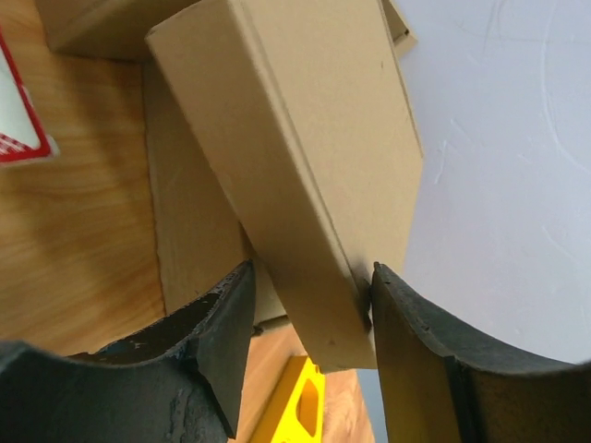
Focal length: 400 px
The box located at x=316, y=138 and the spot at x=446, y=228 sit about 323 mm from each other.
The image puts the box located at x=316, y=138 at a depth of 126 mm.
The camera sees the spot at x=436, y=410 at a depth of 68 mm.
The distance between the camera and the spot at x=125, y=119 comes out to 196 mm.
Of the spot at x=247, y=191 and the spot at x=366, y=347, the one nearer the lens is the spot at x=247, y=191.
